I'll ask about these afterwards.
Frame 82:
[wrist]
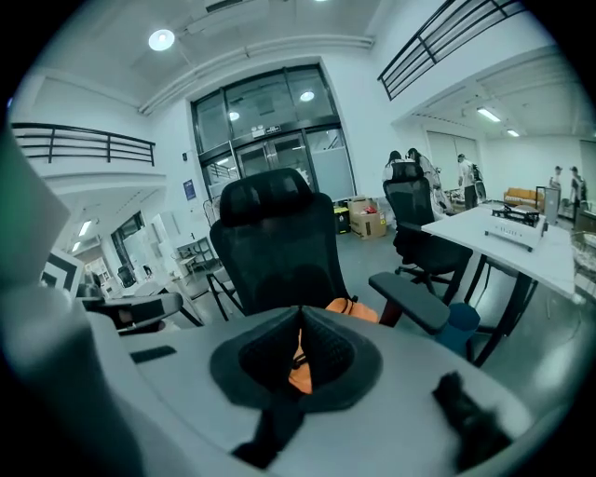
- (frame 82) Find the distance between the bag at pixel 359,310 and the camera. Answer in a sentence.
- The camera is 53.5 cm from the bag at pixel 359,310.
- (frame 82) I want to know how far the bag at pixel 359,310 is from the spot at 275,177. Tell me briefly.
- Around 64.0 cm, point to point.
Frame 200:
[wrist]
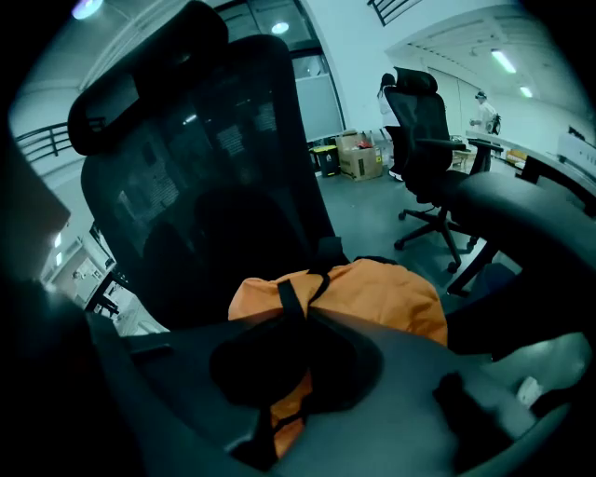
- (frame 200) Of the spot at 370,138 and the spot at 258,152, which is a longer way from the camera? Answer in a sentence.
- The spot at 370,138 sits farther back.
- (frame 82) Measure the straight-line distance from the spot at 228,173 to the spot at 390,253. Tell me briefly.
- Approximately 379.3 cm.
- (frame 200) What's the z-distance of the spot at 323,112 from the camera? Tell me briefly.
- About 214.7 cm from the camera.
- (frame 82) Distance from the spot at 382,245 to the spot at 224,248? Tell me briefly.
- approx 229.9 cm
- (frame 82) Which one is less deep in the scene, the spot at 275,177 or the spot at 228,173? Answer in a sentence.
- I'd say the spot at 275,177.
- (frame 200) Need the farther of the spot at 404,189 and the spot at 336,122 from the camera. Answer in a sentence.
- The farther one is the spot at 336,122.
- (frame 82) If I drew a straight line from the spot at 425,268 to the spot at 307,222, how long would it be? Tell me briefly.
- Looks like 90.3 cm.
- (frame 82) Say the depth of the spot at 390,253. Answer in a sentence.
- I'd estimate 185.7 cm.
